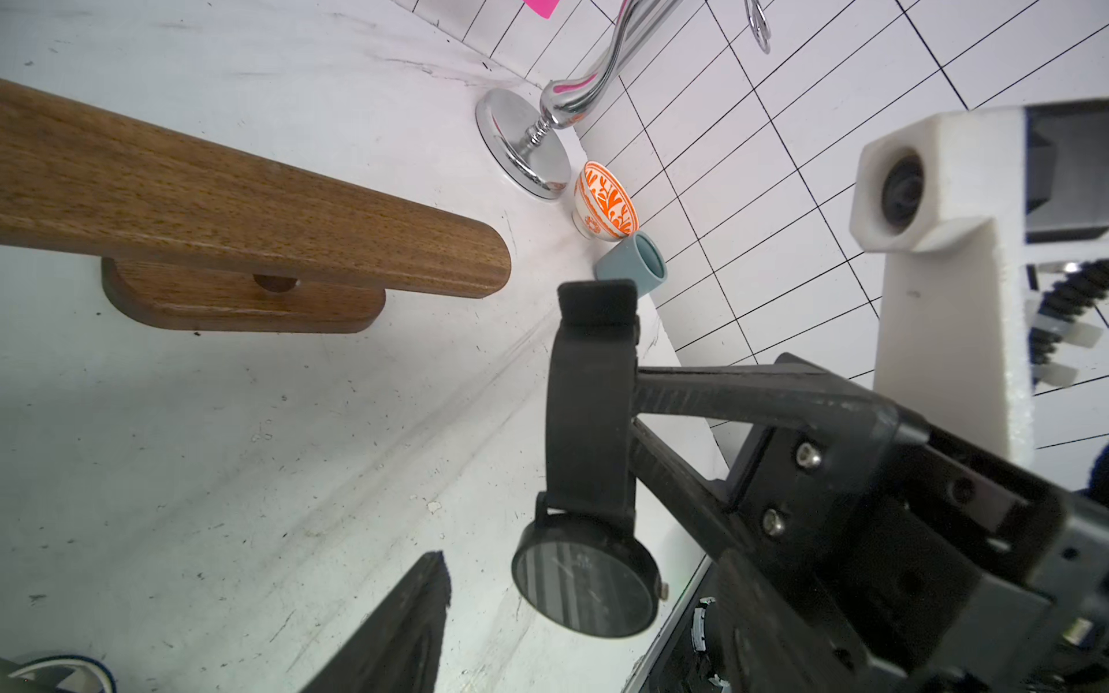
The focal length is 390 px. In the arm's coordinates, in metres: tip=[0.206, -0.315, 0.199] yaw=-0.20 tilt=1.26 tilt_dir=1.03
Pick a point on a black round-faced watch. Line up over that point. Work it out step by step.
Black round-faced watch: pixel (585, 576)
Going straight down, the gripper lands at: (316, 618)
Offset right in the picture ≈ 0.014 m
Offset up in the picture ≈ 0.001 m
Picture right, in the arm's axes = (cos(yaw), sin(yaw)) = (cos(-0.20), sin(-0.20)) = (0.980, -0.199)
Picture up, in the arm's axes = (-sin(yaw), cos(yaw)) = (0.199, 0.980)
Move = offset right × picture right + offset up × picture up = 0.014 × (0.980, -0.199) + 0.001 × (0.199, 0.980) = (0.014, -0.002) m
Target = tip + move = (0.206, -0.315) + (0.014, -0.002) = (0.220, -0.317) m
Distance to move = √(0.014² + (-0.002)²) = 0.014 m
Lined up before the move (within 0.02 m)? 0.014 < 0.02, so yes
